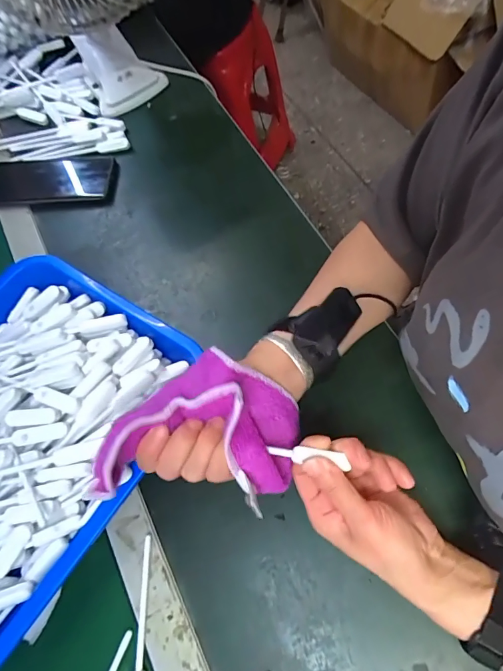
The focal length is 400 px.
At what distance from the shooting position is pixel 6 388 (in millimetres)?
387

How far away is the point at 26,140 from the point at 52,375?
1.332 ft

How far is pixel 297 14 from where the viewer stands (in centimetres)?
188.4

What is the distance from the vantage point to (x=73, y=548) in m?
0.337

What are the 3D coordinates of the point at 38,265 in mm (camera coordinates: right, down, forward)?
(-224, -72, 459)

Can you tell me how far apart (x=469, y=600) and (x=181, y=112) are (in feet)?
2.191

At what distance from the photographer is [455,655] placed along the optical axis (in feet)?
0.939

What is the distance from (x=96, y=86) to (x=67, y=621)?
2.199ft

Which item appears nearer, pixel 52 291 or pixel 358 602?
pixel 358 602

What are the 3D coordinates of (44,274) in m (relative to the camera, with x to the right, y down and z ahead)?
(-0.220, -0.064, 0.464)

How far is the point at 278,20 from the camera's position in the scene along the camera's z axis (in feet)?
5.999

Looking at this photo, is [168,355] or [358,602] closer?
[358,602]

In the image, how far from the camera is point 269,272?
474mm

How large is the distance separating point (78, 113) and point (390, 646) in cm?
74.4

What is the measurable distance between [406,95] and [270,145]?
0.475 m

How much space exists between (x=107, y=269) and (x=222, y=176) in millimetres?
199

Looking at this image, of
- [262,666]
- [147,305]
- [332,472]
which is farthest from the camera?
[147,305]

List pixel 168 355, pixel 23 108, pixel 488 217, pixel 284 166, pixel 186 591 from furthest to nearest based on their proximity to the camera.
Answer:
1. pixel 284 166
2. pixel 23 108
3. pixel 168 355
4. pixel 186 591
5. pixel 488 217

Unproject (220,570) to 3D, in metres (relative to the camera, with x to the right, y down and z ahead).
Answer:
(-0.026, 0.209, 0.347)

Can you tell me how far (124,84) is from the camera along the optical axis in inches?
23.83

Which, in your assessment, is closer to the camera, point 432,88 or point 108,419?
point 108,419

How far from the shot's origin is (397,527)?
26.1 cm

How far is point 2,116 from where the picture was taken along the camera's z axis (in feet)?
2.105
